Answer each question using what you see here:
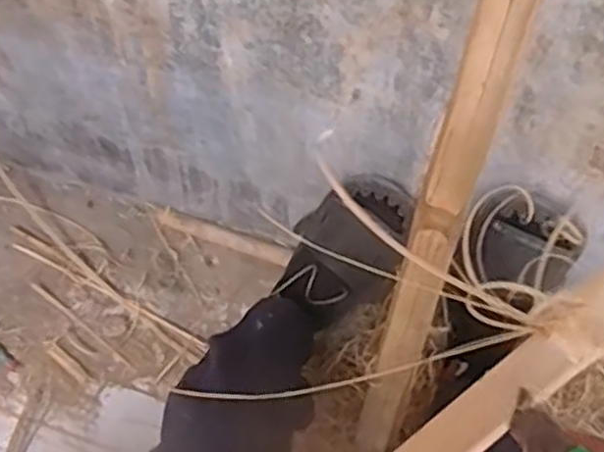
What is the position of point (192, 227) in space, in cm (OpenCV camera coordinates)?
(-17.7, 0.3, 117.6)

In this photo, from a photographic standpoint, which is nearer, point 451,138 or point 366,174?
point 451,138

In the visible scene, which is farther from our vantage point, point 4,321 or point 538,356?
point 4,321

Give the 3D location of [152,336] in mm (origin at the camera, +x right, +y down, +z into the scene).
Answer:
(-220, 164, 1074)

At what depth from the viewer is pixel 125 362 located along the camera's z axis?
41.70 inches

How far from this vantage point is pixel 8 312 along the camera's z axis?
110.1cm

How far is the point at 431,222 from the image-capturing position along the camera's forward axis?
1.726 ft

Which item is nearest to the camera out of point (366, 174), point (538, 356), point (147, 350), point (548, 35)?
point (538, 356)

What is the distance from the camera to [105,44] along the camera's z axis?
0.937 metres

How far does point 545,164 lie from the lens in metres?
0.860

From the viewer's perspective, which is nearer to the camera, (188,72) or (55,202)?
(188,72)

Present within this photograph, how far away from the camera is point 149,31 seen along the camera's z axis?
890mm

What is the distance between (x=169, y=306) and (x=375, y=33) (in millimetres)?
535

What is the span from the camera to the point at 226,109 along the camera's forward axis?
3.159 feet

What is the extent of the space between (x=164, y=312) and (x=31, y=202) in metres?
0.312

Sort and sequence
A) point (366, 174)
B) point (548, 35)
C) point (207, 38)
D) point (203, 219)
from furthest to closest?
point (203, 219)
point (366, 174)
point (207, 38)
point (548, 35)

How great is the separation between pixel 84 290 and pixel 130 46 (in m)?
0.399

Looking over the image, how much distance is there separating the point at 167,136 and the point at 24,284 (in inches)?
13.22

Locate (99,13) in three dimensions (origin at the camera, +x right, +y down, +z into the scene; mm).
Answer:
(-248, -261, 892)

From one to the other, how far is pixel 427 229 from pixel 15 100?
79.0cm

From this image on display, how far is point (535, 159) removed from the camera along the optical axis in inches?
33.76

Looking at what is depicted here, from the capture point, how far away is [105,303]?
1.105 m

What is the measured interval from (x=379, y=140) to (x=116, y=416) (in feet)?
1.730
